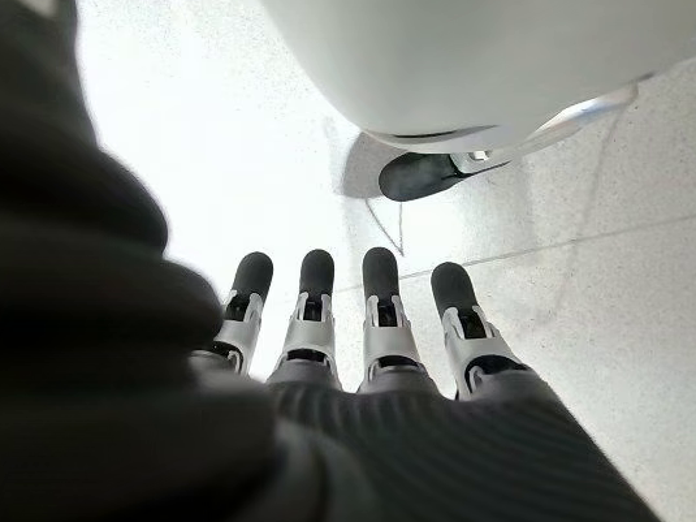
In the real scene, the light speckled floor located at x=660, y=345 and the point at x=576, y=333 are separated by 3.8 in, point to point.
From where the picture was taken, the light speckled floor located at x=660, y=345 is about 20.5 in away.
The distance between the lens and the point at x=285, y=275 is 23.5 in.
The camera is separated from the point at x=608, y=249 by 20.3 in.
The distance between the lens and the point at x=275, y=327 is 24.0 in.
